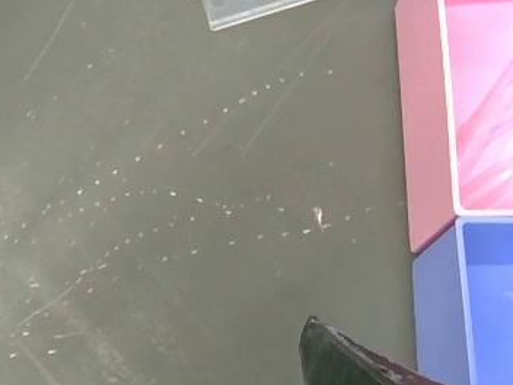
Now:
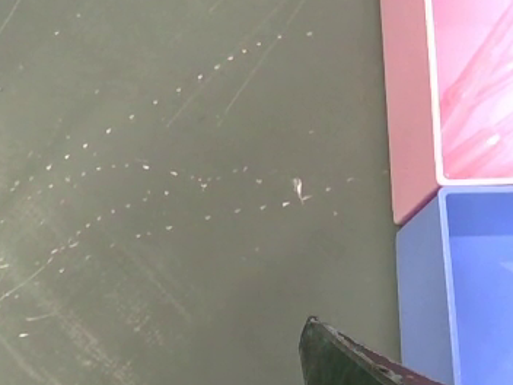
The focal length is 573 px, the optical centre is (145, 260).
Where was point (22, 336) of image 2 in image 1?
[50, 352]
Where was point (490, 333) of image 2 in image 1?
[504, 359]
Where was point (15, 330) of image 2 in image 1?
[43, 347]
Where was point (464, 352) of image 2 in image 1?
[479, 376]
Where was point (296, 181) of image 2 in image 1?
[317, 210]
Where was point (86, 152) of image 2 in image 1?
[116, 178]
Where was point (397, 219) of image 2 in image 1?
[413, 248]
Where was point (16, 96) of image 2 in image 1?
[50, 125]
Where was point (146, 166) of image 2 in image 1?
[173, 193]
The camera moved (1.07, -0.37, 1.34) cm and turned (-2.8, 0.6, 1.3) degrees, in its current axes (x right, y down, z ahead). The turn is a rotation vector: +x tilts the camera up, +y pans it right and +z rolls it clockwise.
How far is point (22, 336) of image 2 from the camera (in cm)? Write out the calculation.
Same point in image 1: (50, 352)
Lens distortion: small
Without the rotation = (50, 352) rotated by (2.8, -0.6, -1.3) degrees = (46, 326)
Disparity in x = 46 − 22 = 24 px
Pixels from centre = 46 − 145 = -99 px
Depth = (focal length × move right − pixels from centre × move ahead) / disparity = (573 × 1.07 − (-99) × 1.34) / 24 = (613.11 − (-132.66)) / 24 = 745.77 / 24 = 31.1 cm
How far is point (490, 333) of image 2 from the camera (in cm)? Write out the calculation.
Same point in image 1: (504, 359)
Lens distortion: too large to triangulate
Depth by eye ≈ 26.4 cm
